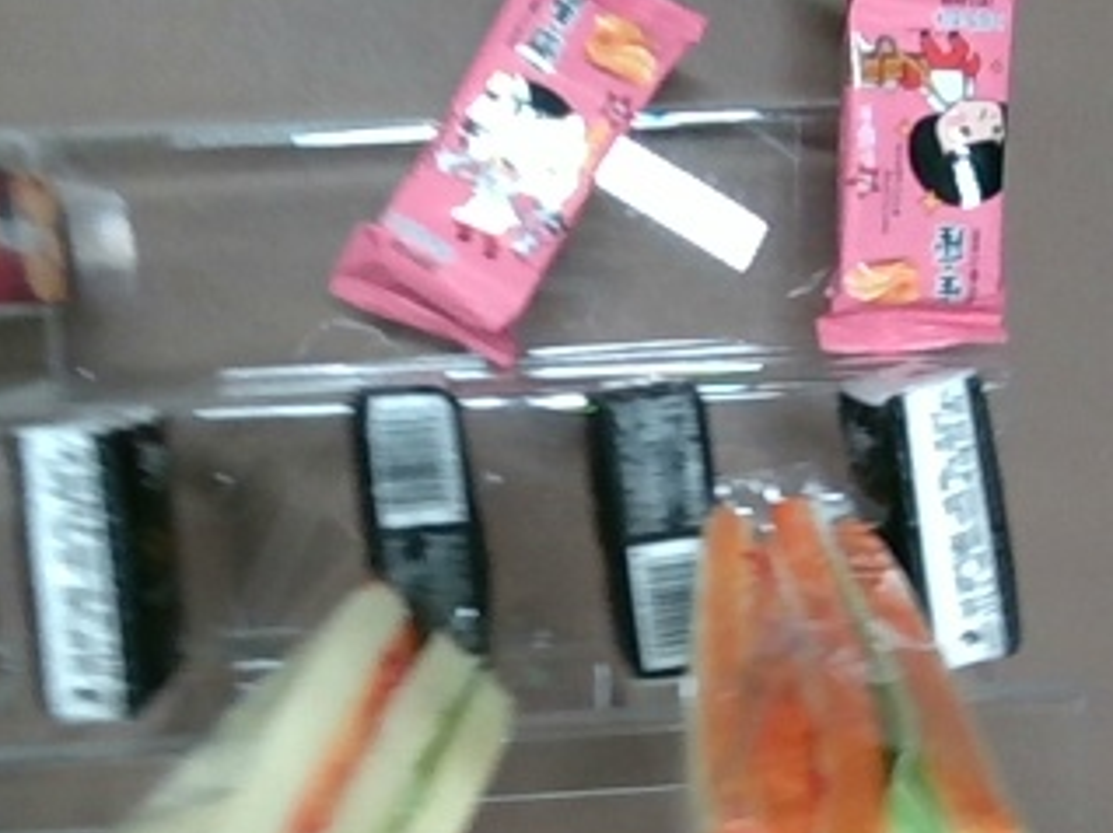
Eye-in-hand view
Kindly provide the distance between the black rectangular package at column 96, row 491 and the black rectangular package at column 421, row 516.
The vector from the black rectangular package at column 96, row 491 to the black rectangular package at column 421, row 516 has a length of 7.9 centimetres.
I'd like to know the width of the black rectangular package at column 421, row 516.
The true width of the black rectangular package at column 421, row 516 is 2.7 centimetres.
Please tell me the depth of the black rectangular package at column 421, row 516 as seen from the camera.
Looking through the camera, the black rectangular package at column 421, row 516 is about 33.0 centimetres away.
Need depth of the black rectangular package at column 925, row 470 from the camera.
Measured from the camera, the black rectangular package at column 925, row 470 is 33.6 centimetres away.
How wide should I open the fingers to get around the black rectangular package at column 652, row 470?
For the black rectangular package at column 652, row 470, the width is 2.5 centimetres.
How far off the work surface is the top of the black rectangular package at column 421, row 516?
Measured up from the work surface, the highest point of the black rectangular package at column 421, row 516 is at 14.6 centimetres.
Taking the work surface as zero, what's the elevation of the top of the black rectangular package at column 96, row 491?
Measured up from the work surface, the highest point of the black rectangular package at column 96, row 491 is at 14.5 centimetres.
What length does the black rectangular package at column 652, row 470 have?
At full length, the black rectangular package at column 652, row 470 measures close to 7.1 centimetres.
